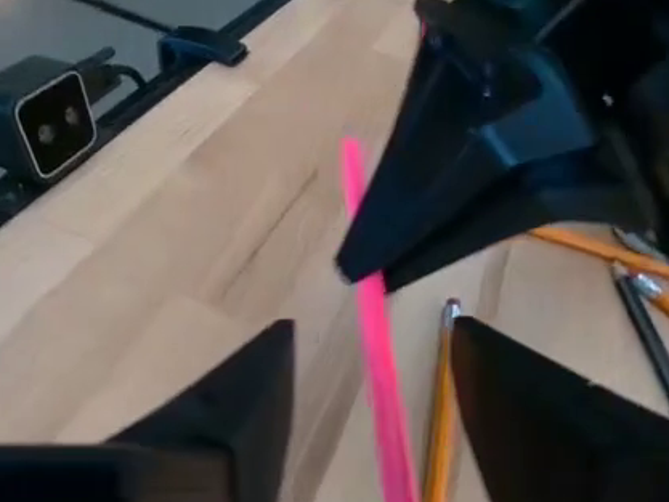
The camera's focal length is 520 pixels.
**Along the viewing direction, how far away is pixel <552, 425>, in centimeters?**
about 6.8cm

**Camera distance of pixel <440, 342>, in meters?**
about 0.240m

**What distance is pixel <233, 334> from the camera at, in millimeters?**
about 224mm

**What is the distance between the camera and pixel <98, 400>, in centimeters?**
about 19.5cm

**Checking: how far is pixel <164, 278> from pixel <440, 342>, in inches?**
about 5.1in

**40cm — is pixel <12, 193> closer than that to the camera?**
yes

